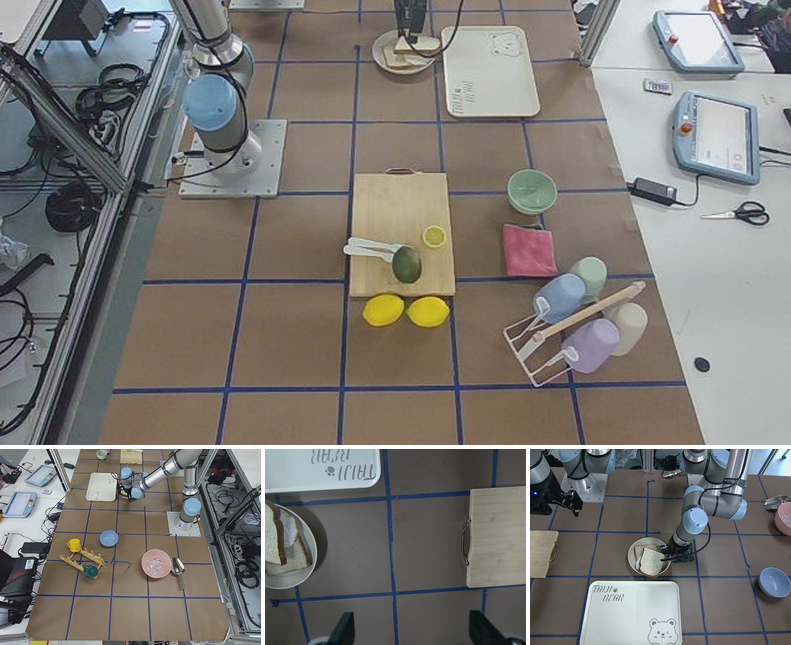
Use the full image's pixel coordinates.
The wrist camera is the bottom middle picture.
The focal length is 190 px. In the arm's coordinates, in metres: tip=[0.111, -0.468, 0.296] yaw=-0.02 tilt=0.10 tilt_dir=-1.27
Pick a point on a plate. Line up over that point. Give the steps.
Plate: at (309, 567)
Spot straight below the gripper: (397, 545)
Gap right in the image ≈ -0.209 m
Gap up in the image ≈ -0.044 m
Image right, in the arm's axes = (cos(yaw), sin(yaw)) = (cos(-0.02), sin(-0.02)) = (1.000, -0.020)
Image up, in the arm's axes = (-sin(yaw), cos(yaw)) = (0.020, 1.000)
Move = gap right · image right + gap up · image up = -0.209 · (1.000, -0.020) + (-0.044) · (0.020, 1.000) = (-0.210, -0.040) m
Goal = tip + move = (0.111, -0.468) + (-0.210, -0.040) = (-0.099, -0.508) m
Length of the move = √((-0.210)² + (-0.040)²) = 0.214 m
Lined up to begin with (within 0.02 m)? 0.214 ≥ 0.02, so no
